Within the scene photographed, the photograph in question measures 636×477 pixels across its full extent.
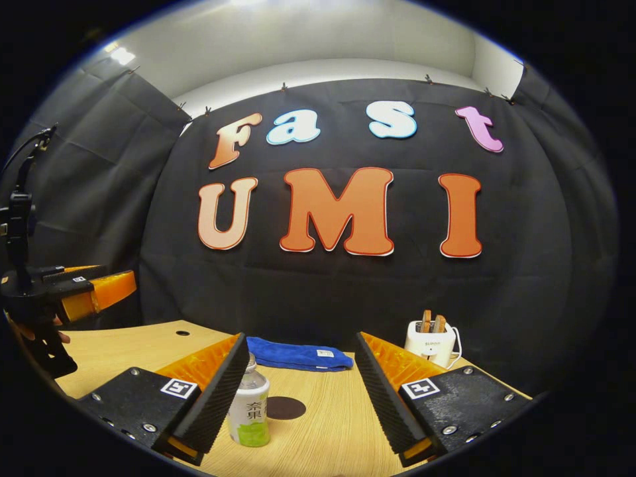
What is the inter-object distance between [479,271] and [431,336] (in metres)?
0.28

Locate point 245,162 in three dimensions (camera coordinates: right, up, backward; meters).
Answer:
(-0.282, 0.345, -0.764)

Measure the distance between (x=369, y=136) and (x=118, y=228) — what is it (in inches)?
45.52

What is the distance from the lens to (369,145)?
631 millimetres

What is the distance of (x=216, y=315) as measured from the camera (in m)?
0.67

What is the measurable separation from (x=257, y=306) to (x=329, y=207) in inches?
16.48

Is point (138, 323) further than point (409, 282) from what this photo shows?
Yes

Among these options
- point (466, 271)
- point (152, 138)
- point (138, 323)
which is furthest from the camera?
point (152, 138)

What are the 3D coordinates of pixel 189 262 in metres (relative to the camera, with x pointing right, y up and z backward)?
(-0.517, -0.109, -0.741)

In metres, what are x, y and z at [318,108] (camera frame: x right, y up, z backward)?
(0.017, 0.610, -0.733)

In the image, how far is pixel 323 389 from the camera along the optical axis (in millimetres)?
346

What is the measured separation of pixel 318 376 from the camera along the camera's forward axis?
40.9cm

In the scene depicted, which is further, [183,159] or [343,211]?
[183,159]

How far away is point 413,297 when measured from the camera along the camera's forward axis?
528 millimetres

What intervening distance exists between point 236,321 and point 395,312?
1.701 feet

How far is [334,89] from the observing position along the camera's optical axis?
0.74 m

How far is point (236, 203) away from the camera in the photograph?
720mm

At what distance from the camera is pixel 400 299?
53.7 cm

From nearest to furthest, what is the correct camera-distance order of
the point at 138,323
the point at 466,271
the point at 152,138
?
the point at 466,271 < the point at 138,323 < the point at 152,138

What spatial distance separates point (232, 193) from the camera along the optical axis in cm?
74.3

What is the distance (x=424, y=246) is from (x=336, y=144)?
46.5cm

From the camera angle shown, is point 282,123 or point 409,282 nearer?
point 409,282

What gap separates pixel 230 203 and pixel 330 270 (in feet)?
1.52
